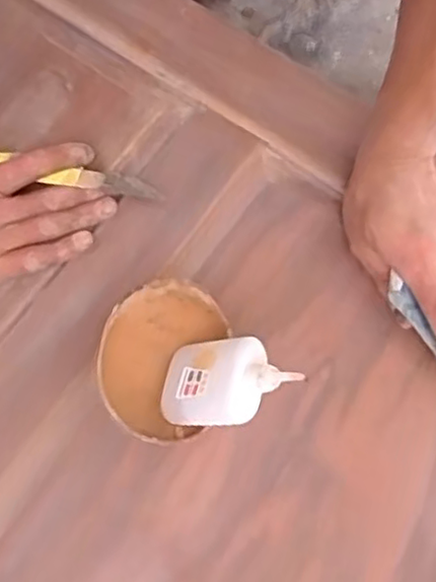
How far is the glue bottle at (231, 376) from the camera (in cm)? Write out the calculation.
Endpoints: (161, 391), (304, 376)
Physical size ≈ 8.7 cm
Apparent size = sqrt((304 - 161)^2 + (391 - 376)^2) = 144 px
Focal length ≈ 680 px
Depth = focal length * physical size / apparent size = 680 * 8.7 / 144 = 41.1 cm
